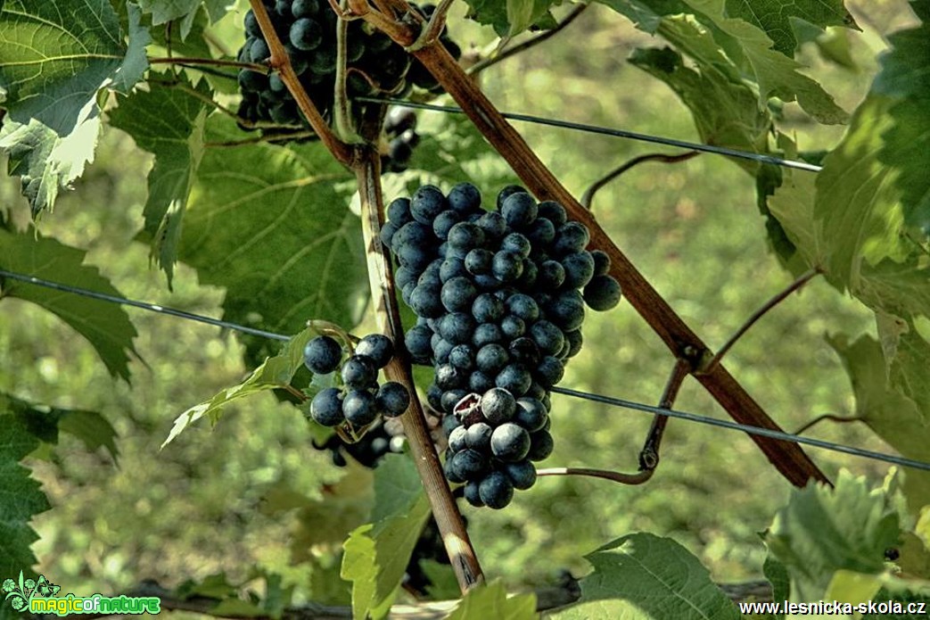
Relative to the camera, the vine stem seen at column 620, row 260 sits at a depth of 907 mm.
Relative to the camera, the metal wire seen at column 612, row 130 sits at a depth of 935 mm.
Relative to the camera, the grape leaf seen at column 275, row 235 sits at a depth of 1071 mm.
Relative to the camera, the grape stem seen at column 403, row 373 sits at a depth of 821 mm.
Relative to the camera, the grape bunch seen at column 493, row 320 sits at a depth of 789 mm.
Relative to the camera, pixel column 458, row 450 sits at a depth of 783 mm.
